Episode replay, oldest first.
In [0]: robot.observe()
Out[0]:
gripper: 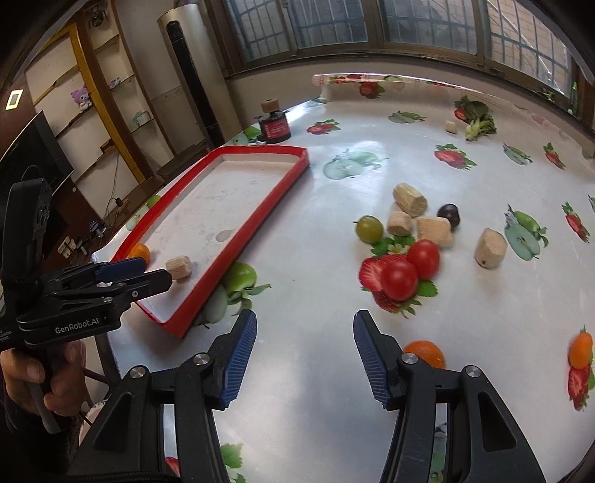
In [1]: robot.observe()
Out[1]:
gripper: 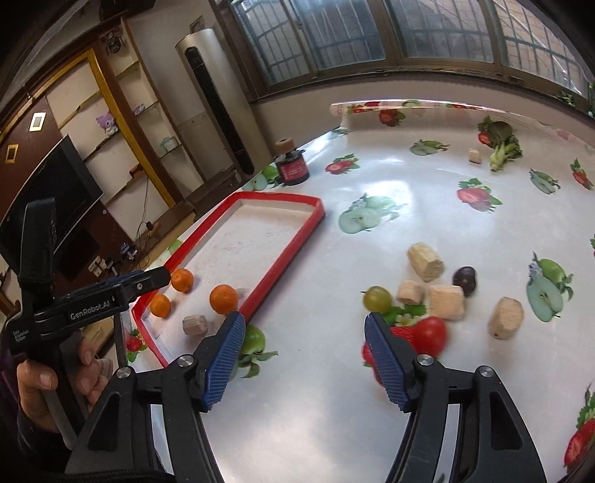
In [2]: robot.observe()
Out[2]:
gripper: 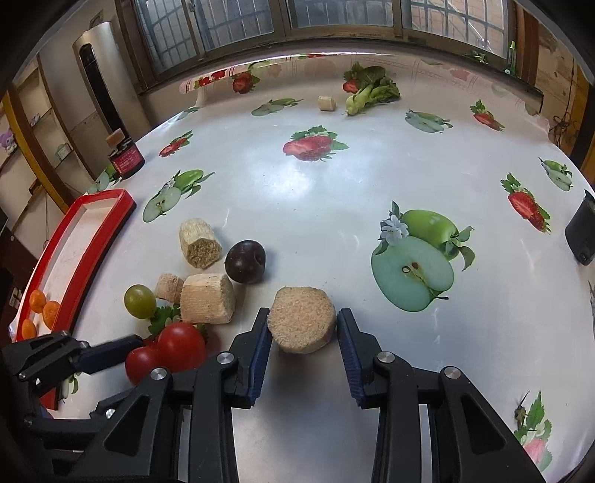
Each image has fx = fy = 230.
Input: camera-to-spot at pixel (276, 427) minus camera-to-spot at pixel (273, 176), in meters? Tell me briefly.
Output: About -0.119 m.
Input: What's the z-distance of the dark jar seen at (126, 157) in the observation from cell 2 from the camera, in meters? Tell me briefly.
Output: Its depth is about 0.283 m.
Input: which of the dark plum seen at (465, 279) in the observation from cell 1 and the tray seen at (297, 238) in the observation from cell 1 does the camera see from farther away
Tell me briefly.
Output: My answer is the tray.
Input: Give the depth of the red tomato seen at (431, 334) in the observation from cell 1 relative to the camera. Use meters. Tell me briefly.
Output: About 0.152 m.
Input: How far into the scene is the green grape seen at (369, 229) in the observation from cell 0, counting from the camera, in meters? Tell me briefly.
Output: Somewhere near 0.210 m.
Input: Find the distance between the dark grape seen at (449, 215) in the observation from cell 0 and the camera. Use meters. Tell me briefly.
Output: It's about 0.199 m away.
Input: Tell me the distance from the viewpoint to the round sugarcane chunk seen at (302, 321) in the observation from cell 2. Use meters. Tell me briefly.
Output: 0.105 m or so.
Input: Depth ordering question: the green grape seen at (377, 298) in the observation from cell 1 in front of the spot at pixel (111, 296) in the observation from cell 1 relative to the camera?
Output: no
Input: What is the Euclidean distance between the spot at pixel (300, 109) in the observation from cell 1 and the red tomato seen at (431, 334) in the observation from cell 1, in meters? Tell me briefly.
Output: About 1.867 m.
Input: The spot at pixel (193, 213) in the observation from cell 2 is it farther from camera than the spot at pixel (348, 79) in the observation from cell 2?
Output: no
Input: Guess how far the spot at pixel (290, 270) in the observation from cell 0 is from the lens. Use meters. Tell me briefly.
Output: Roughly 0.223 m.
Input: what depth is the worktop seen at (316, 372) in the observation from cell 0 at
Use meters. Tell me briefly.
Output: 0.160 m, roughly.
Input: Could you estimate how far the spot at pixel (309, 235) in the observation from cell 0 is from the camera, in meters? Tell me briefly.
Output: Around 0.246 m.
